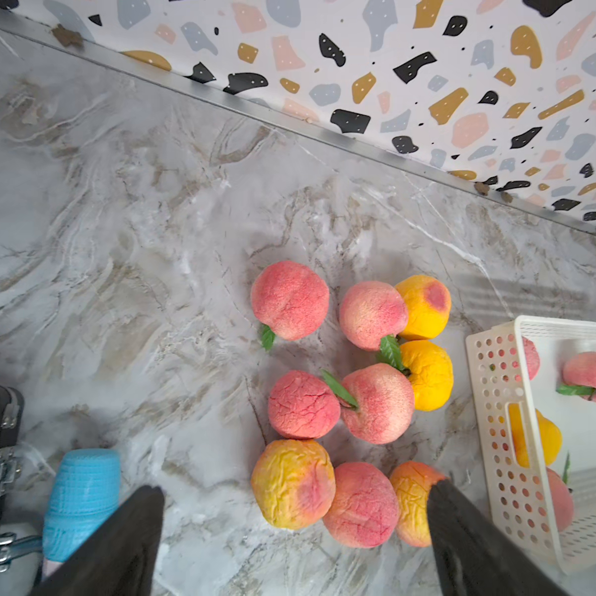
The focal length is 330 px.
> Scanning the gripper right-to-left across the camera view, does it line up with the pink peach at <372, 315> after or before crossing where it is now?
before
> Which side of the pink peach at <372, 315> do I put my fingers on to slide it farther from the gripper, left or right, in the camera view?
left
